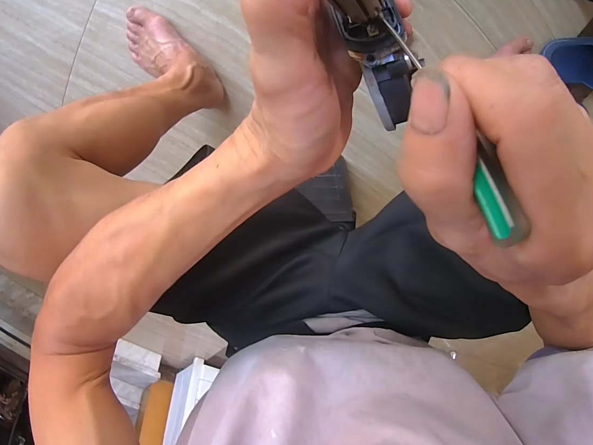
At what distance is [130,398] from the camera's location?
127.4cm

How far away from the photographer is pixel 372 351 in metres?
0.300

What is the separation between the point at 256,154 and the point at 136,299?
0.425 ft

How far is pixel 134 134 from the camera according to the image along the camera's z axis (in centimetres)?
32.1

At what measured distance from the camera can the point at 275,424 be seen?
187 mm

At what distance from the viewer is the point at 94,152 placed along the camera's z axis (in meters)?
0.270

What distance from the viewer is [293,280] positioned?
38.1 centimetres

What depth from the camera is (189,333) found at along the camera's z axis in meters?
1.505

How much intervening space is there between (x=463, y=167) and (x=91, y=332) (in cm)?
24.4

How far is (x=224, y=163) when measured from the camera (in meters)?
0.165

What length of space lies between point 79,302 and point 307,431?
182 mm

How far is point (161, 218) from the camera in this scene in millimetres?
177

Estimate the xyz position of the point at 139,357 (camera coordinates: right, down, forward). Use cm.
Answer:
(-67.6, 59.0, 123.0)

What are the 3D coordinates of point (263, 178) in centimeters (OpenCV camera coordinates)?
(-1.7, -2.2, 16.5)

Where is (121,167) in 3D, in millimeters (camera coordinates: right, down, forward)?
(-191, -59, 320)
